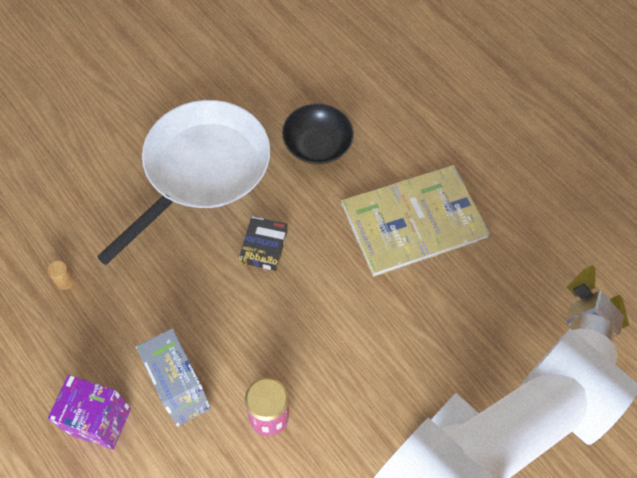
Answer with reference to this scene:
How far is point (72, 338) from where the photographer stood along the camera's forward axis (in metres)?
1.283

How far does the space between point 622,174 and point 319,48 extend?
66.5 cm

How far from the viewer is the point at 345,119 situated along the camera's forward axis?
57.52 inches

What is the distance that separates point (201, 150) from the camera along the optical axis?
4.772 ft

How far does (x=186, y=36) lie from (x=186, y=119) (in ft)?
0.755

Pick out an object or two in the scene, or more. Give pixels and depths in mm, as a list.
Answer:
- can [267, 406]: 1119 mm
- cylinder [60, 275]: 1276 mm

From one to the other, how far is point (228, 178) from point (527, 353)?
63.4 centimetres

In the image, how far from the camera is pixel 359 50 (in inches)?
62.28

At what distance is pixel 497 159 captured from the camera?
1471 millimetres

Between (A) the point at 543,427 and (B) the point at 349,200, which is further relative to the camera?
(B) the point at 349,200

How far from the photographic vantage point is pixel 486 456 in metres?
0.841

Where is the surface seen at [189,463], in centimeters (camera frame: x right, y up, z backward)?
(-20.8, -36.0, -119.7)

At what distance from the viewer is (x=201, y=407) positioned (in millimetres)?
1204

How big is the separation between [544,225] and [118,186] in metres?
0.810

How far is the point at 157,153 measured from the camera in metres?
1.436

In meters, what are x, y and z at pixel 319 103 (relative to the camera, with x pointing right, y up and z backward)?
(0.002, 0.266, -1.470)

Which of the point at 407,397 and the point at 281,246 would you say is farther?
the point at 281,246

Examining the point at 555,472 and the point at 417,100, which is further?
the point at 417,100
